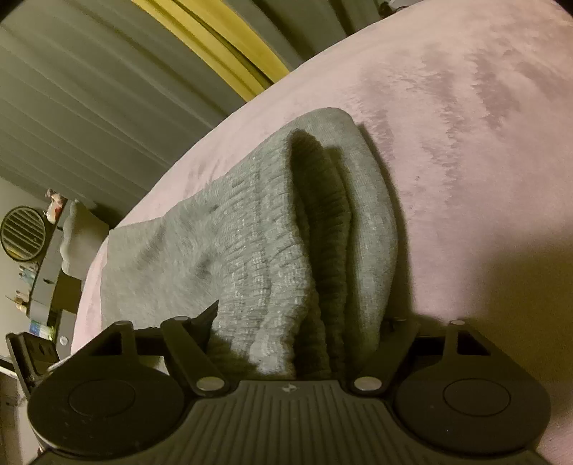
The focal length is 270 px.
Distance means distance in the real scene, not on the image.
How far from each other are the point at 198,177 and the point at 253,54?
0.76 m

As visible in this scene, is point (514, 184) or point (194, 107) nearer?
point (514, 184)

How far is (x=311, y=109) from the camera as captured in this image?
0.805 feet

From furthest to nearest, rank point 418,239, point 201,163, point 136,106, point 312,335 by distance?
point 136,106, point 201,163, point 418,239, point 312,335

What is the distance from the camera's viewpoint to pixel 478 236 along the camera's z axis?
0.11 m

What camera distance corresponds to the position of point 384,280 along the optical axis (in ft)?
0.34

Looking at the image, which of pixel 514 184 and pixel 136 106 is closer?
pixel 514 184

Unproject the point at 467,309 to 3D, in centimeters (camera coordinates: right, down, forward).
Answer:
(8.2, 3.1, 10.1)

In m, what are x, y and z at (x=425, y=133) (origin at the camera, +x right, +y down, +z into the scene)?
(0.089, -0.073, 0.148)

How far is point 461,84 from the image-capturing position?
0.14 meters

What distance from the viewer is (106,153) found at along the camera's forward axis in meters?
1.09

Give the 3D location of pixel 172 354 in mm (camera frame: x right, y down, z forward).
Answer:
(-35, 33, 69)

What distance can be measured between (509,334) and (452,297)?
0.04 metres

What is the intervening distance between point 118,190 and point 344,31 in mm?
1449

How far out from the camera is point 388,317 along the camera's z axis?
0.12 m

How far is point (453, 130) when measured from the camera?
135mm

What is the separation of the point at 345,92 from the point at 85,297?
0.86 m

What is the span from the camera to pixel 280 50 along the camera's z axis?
759 mm

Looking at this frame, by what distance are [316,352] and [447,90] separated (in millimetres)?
194

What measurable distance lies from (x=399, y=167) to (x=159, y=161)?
1.33 m

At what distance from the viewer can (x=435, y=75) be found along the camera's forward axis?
0.16 meters

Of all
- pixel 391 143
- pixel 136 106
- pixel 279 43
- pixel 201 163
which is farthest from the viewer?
pixel 136 106

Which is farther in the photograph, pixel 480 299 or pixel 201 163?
pixel 201 163
